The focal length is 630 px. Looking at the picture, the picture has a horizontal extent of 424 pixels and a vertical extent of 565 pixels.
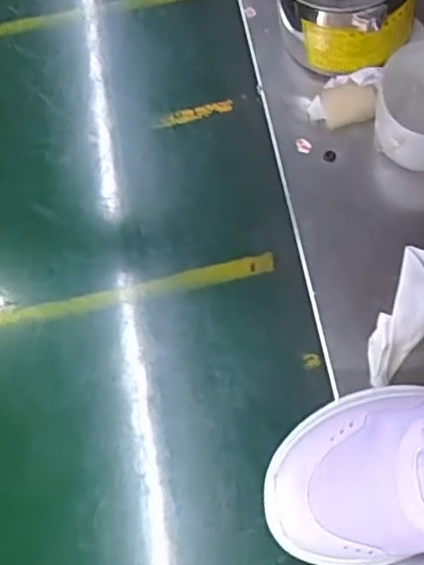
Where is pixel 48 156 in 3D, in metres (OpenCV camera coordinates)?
(-0.168, -0.136, 0.686)

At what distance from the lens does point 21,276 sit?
0.662 meters

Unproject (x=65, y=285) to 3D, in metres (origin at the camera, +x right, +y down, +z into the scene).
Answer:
(-0.138, -0.001, 0.650)

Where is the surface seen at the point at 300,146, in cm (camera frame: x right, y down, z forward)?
(8.7, -13.3, 60.1)

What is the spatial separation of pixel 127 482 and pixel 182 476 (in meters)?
0.051

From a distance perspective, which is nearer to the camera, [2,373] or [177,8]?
[2,373]

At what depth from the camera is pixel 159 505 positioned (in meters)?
0.574

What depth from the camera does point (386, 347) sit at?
52.0 centimetres

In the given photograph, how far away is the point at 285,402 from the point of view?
572mm

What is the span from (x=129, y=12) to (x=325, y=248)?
37.3 cm

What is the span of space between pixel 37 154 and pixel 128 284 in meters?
0.181

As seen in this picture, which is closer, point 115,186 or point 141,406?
point 141,406

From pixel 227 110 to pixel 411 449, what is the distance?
41.1 centimetres

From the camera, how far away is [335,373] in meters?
0.538

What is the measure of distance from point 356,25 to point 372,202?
0.169 metres

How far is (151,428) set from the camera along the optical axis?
59.1 cm

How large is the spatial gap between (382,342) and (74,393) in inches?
11.04

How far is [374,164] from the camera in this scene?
0.599 meters

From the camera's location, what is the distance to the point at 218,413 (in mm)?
580

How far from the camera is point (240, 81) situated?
25.77 inches
